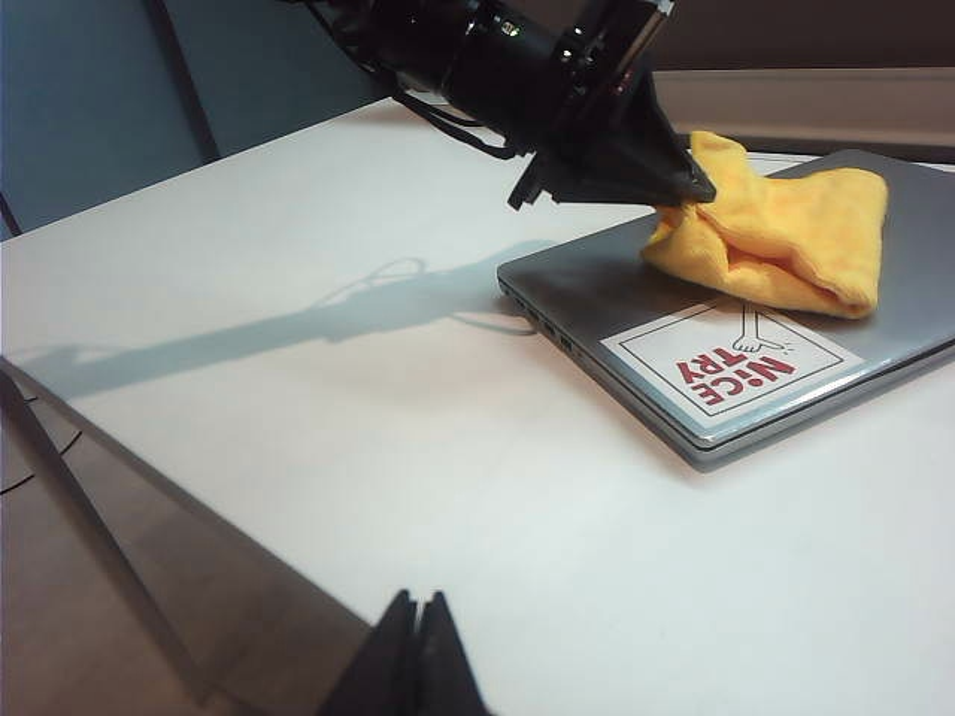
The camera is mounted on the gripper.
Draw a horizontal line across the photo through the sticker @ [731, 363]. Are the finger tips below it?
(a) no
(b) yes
b
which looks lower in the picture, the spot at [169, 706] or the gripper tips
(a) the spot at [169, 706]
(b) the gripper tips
a
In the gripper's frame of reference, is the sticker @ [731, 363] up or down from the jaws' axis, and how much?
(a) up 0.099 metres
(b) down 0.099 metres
b
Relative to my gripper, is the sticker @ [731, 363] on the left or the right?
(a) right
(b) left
a
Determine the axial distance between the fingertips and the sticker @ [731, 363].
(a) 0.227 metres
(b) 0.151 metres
a
